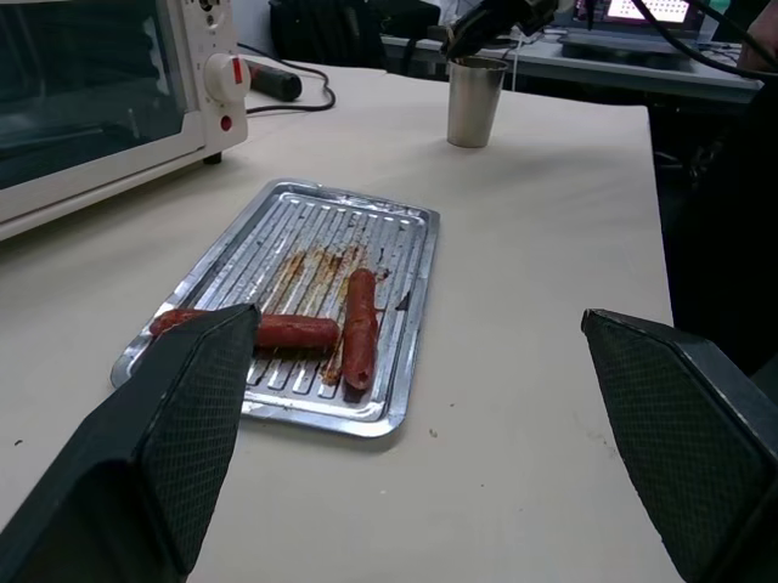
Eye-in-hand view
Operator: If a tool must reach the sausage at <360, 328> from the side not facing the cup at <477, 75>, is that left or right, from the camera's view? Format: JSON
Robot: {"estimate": "left"}
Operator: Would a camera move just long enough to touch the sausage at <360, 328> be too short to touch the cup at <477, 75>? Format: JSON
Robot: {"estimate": "yes"}
